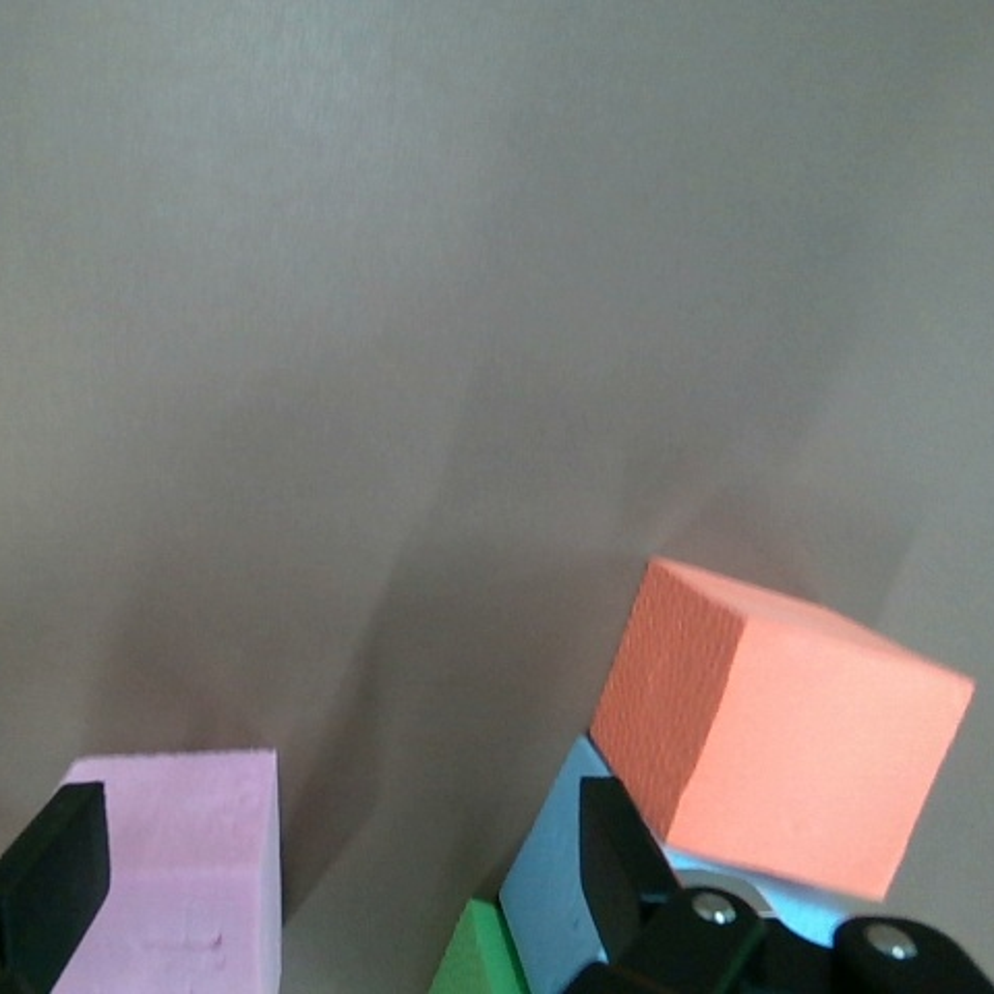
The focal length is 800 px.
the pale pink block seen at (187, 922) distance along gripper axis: 1.5 cm
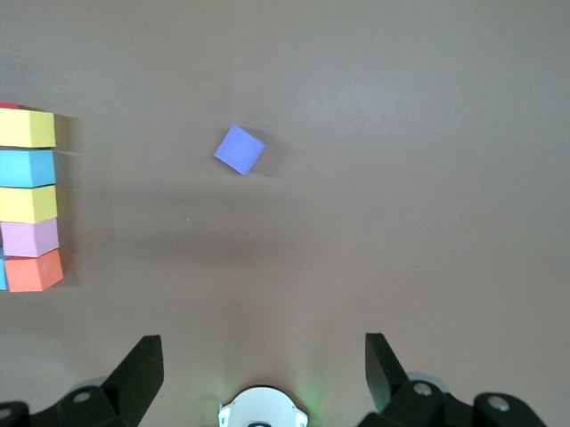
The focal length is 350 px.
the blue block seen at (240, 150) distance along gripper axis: 41.8 cm
